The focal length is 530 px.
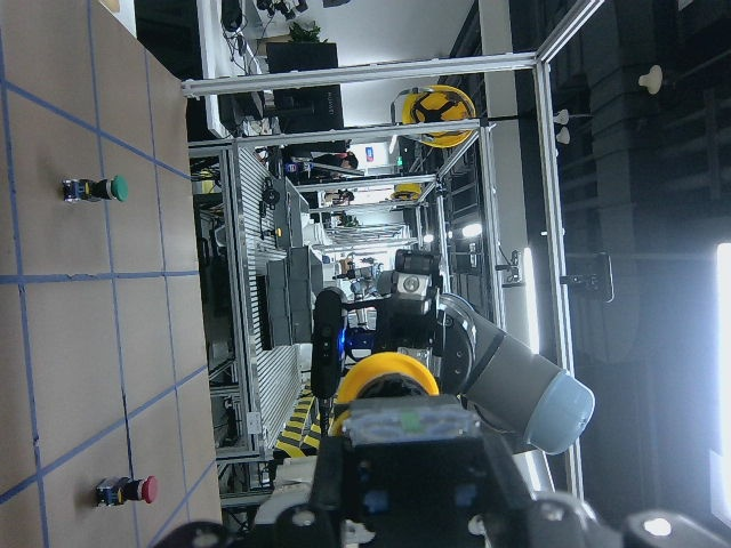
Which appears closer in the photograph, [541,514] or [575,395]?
[541,514]

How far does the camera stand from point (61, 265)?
73.6 cm

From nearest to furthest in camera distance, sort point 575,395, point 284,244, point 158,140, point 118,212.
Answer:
point 575,395
point 118,212
point 158,140
point 284,244

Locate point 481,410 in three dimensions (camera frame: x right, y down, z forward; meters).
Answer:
(0.104, 0.128, 0.493)

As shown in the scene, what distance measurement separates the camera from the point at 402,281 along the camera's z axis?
1.000 ft

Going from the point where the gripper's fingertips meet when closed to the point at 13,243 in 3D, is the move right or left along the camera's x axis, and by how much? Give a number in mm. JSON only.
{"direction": "left", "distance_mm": 443}

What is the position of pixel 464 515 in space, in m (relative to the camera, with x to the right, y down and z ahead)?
(0.023, 0.061, 0.132)

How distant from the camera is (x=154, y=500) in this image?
38.96 inches

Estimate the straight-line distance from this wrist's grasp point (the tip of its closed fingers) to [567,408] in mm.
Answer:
355

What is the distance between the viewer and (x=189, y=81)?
1.25m

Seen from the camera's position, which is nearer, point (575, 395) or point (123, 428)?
point (575, 395)

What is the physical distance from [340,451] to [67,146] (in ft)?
2.63

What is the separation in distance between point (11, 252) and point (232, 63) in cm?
147.3

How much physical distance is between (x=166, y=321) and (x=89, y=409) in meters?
0.35

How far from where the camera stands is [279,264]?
195.9cm

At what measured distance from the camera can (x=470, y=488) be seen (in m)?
0.13

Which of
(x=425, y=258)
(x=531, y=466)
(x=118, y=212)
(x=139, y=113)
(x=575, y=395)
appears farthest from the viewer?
(x=139, y=113)

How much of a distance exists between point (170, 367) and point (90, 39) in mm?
637

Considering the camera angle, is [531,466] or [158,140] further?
[158,140]

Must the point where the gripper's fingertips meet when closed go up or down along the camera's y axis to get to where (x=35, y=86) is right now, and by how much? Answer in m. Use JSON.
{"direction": "up", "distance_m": 0.308}

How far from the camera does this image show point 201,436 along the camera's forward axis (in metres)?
1.29

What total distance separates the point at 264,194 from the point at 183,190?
792mm

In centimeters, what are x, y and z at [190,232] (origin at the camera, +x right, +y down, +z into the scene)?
(-44.9, -10.2, 131.5)

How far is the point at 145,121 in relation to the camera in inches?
42.25

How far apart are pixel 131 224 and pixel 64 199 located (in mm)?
224

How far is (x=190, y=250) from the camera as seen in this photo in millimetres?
1305

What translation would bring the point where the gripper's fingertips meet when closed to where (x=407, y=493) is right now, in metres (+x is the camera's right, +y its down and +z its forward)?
(-0.003, -0.003, -0.028)
